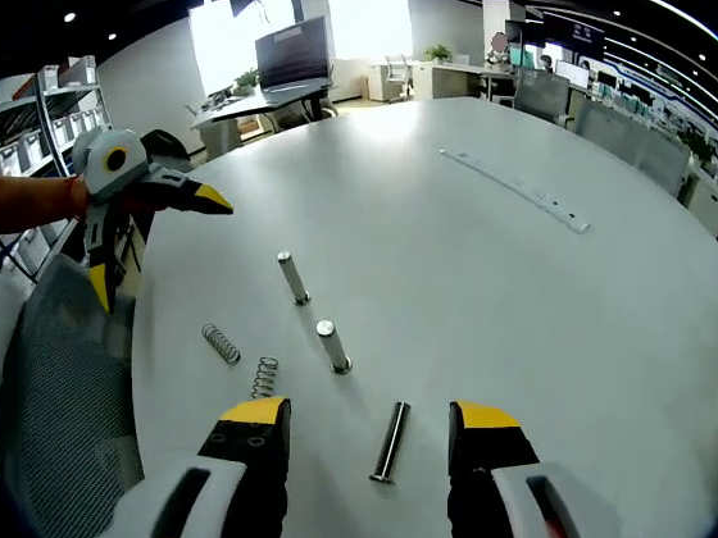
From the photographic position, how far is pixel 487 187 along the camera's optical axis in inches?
14.50

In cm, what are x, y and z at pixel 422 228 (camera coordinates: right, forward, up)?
(7.5, 31.4, 4.8)

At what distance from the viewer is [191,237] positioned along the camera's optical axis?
1.211 ft

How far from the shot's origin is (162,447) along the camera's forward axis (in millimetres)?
154

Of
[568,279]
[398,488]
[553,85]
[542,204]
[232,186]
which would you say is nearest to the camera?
[398,488]

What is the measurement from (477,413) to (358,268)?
0.667 feet

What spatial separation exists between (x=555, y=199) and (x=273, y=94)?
2.877 feet

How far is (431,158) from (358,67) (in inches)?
170.46

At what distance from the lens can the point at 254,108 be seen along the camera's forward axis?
627 mm

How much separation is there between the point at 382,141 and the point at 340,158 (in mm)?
114

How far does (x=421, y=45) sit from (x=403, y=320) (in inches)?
206.86

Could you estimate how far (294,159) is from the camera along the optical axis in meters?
0.519

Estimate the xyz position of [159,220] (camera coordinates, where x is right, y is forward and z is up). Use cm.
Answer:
(-40.6, 44.0, 10.0)

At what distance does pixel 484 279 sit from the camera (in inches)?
9.79

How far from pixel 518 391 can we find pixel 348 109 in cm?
420.7

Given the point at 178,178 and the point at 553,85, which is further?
the point at 553,85

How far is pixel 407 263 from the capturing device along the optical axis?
27.6 centimetres

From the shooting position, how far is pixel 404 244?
0.977 ft

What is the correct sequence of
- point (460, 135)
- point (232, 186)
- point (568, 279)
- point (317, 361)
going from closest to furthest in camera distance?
point (317, 361) < point (568, 279) < point (232, 186) < point (460, 135)

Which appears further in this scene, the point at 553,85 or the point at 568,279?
the point at 553,85

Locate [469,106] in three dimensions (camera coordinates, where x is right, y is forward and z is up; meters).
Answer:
(0.380, 0.764, 0.563)

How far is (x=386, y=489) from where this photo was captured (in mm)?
135

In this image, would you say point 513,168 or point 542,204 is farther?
point 513,168
